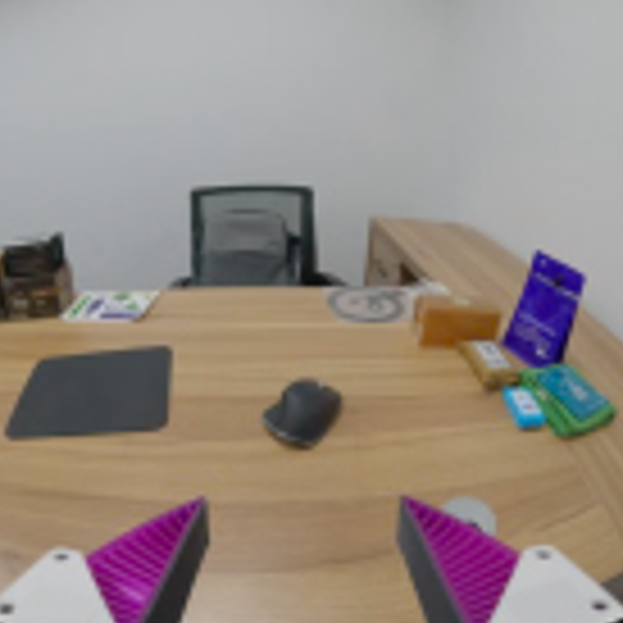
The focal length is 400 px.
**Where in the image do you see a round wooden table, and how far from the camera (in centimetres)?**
This photo doesn't show any round wooden table.

**I'd like the distance from the camera to the black office chair. Tell me briefly.**
Looks like 122.4 centimeters.

**Find a dark grey mouse mat. Give the pixel, then the depth in centimetres.**
(x=93, y=393), 51.9 centimeters

**how far pixel (x=134, y=143) from the wooden table at (x=252, y=525)
Answer in a sentence.**
The distance is about 189.1 centimeters.

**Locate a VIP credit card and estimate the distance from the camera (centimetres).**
I can't answer that: there isn't a VIP credit card in the photo.

